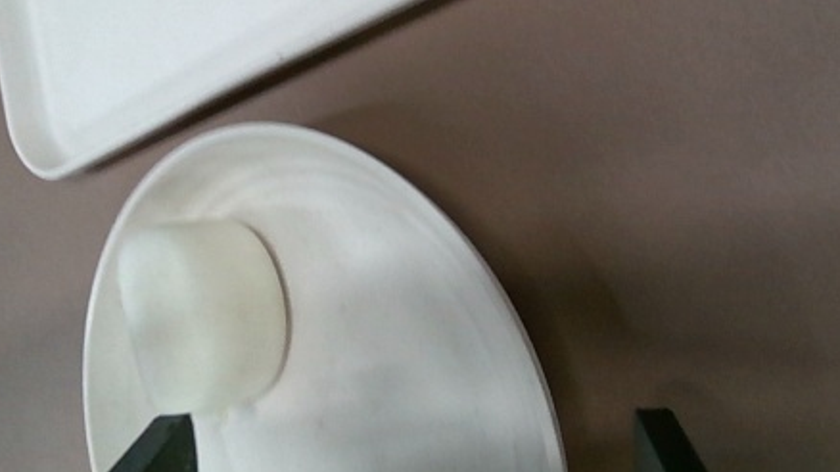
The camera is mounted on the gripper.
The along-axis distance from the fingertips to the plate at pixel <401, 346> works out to 55mm.
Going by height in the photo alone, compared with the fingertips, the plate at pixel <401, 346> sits higher.
